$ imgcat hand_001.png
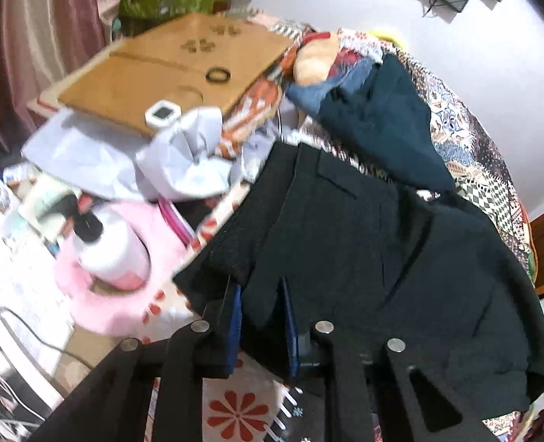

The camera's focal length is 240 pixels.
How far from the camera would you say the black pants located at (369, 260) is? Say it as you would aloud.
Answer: sixteen centimetres
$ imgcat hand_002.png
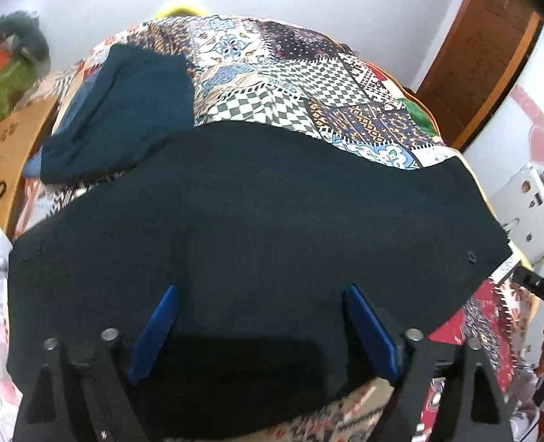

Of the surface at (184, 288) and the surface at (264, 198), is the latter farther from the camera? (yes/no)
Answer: yes
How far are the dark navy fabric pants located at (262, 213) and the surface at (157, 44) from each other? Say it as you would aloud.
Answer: sixty centimetres
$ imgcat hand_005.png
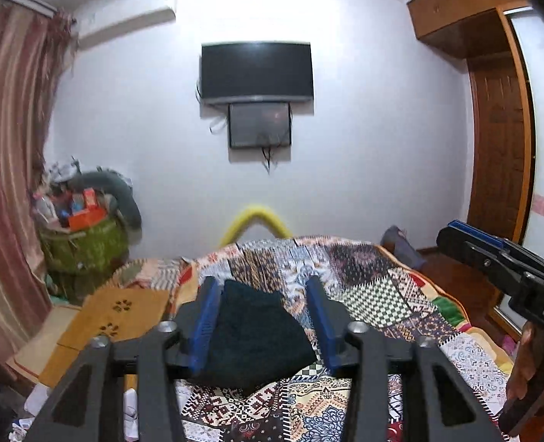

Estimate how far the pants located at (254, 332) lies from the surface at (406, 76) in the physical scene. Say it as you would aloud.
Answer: two hundred five centimetres
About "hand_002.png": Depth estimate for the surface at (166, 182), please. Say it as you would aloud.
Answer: sixteen centimetres
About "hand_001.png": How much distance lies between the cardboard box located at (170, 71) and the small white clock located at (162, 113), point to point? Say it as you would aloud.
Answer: fourteen centimetres
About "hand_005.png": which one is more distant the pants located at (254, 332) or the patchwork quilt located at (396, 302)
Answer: the patchwork quilt
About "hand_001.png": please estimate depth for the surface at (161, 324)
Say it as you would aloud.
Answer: sixteen centimetres
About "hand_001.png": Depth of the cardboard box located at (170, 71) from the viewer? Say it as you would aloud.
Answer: thirty-three centimetres
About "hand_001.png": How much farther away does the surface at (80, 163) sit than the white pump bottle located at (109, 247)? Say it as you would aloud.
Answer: twelve centimetres
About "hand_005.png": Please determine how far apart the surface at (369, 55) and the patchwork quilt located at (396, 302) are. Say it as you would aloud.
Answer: one hundred seventy centimetres
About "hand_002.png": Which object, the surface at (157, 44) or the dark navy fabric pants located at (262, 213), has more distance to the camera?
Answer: the surface at (157, 44)
